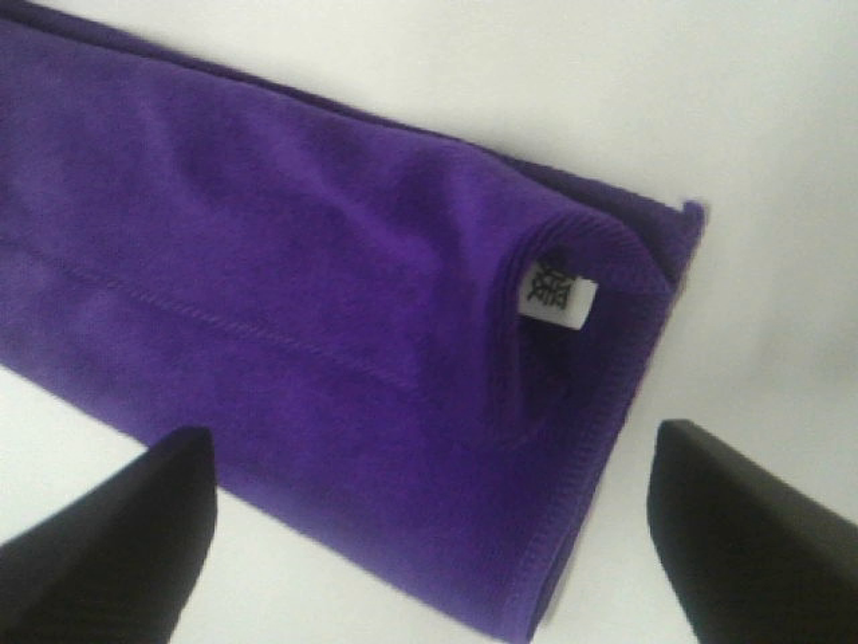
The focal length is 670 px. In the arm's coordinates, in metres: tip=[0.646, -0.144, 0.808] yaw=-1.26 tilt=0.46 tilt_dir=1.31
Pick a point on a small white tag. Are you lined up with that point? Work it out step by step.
Small white tag: pixel (559, 291)
Where the gripper would land: (501, 402)
Offset right in the picture ≈ 0.012 m
Offset up in the picture ≈ 0.028 m
Picture right, in the arm's axes = (cos(yaw), sin(yaw)) = (cos(-1.26), sin(-1.26)) = (0.306, -0.952)
Picture up, in the arm's axes = (-sin(yaw), cos(yaw)) = (0.952, 0.306)
Move = offset right × picture right + offset up × picture up = 0.012 × (0.306, -0.952) + 0.028 × (0.952, 0.306) = (0.030, -0.003) m
Target = tip + move = (0.646, -0.144) + (0.030, -0.003) = (0.676, -0.147) m
Distance to move = √(0.030² + (-0.003)²) = 0.030 m
Lined up (within 0.02 m)? 0.030 ≥ 0.02, so no
